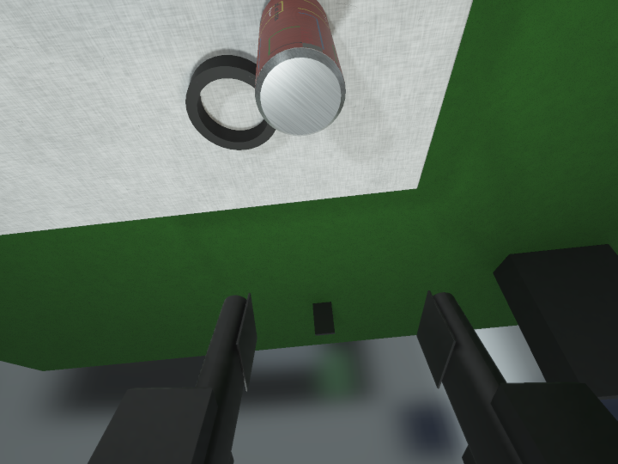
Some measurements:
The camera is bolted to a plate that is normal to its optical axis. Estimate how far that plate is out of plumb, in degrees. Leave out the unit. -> 36
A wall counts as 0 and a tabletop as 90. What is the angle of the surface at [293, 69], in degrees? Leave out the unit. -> 90
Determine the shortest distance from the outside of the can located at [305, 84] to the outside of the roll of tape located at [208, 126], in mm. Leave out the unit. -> 15
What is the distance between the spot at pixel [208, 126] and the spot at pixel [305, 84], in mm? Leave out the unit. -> 177
